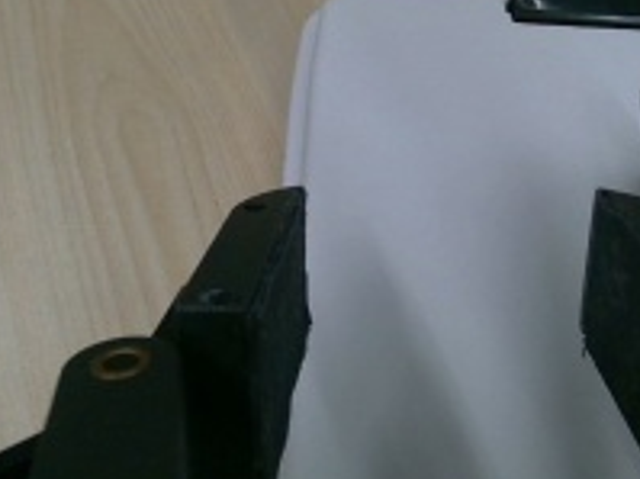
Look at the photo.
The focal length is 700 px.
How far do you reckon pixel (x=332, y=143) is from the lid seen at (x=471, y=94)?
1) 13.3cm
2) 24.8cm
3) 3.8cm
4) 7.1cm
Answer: 3
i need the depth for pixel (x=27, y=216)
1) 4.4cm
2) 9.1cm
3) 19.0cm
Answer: 3
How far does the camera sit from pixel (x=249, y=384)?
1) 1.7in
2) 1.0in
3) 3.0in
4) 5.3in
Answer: 3
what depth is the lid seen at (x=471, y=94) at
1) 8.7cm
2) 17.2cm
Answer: 2
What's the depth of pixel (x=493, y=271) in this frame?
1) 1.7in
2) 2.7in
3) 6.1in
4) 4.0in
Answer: 3
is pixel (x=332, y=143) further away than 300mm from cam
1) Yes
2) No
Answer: 2
